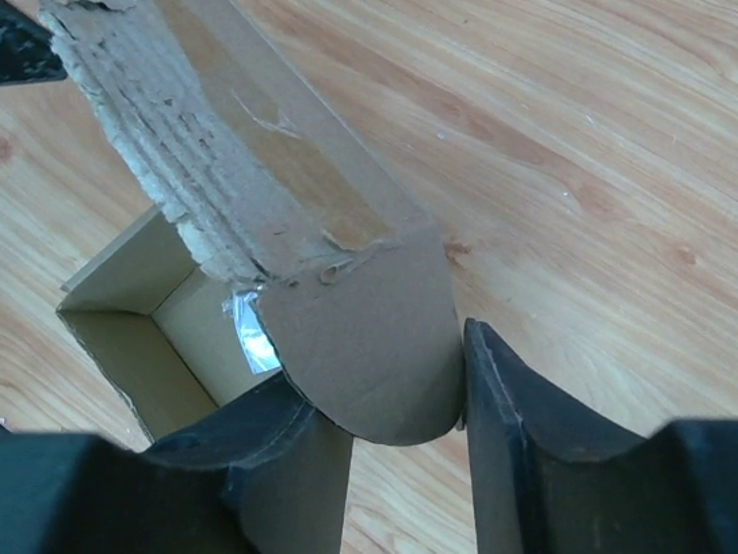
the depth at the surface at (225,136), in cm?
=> 10.4 centimetres
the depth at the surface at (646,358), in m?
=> 0.260 metres
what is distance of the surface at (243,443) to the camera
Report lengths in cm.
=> 7.3 centimetres
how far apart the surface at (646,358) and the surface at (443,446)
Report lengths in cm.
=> 10.3 centimetres
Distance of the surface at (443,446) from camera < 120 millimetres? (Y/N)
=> N
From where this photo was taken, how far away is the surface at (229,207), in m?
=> 0.100 metres
